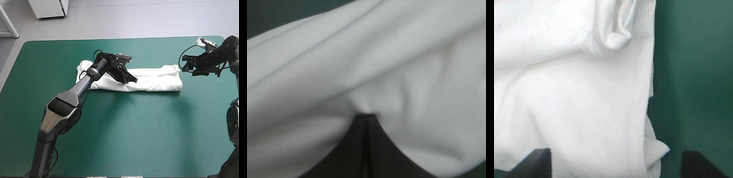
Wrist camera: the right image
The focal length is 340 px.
lateral correction for the T-shirt seen at x=531, y=68 ... Left.
gripper advance to level with the T-shirt seen at x=531, y=68 ... 12.4 cm.
